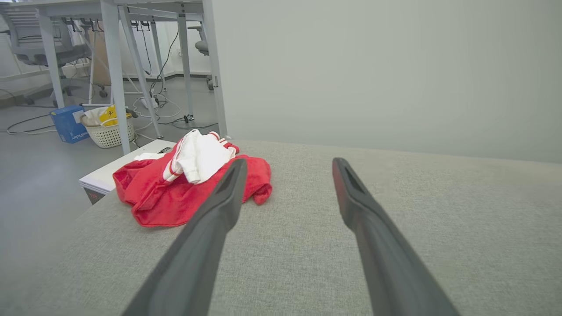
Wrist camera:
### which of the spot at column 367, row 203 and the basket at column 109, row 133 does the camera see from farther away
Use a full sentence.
In terms of distance to the camera, between the spot at column 367, row 203 and the basket at column 109, row 133 the larger belongs to the basket at column 109, row 133.

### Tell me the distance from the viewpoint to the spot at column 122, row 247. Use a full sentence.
Looking through the camera, the spot at column 122, row 247 is about 9.7 in away.

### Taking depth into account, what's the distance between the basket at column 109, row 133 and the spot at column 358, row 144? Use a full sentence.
Measured in 3D, the distance from the basket at column 109, row 133 to the spot at column 358, row 144 is 51.5 in.

